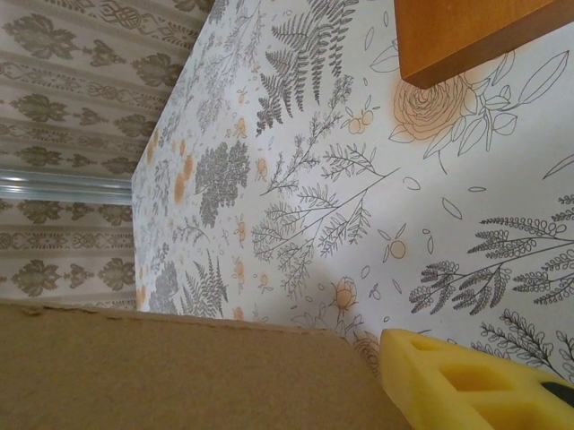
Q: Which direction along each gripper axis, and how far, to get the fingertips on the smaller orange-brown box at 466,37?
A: 6.9 centimeters to the right / 7.7 centimeters up / 8.2 centimeters forward
